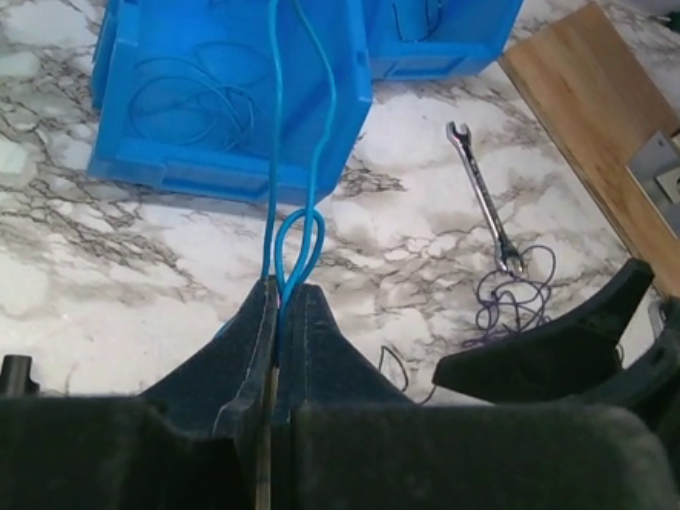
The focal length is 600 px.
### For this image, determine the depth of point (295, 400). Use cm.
7.7

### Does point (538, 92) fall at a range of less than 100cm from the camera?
Yes

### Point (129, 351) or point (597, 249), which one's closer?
point (129, 351)

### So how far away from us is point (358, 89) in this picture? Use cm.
35.8

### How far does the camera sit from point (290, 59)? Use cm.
44.9

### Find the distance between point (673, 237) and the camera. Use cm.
65.0

